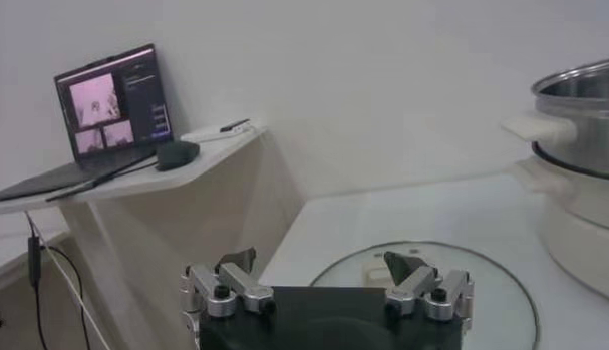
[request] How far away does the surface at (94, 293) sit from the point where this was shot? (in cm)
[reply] 122.2 centimeters
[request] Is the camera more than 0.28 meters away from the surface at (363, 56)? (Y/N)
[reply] Y
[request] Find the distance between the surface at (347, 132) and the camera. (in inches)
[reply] 29.6 inches
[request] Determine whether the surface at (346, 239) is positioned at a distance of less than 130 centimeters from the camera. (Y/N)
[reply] Y
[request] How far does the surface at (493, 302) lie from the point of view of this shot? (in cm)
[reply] 38.6 centimeters
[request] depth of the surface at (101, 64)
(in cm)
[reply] 85.1 centimeters
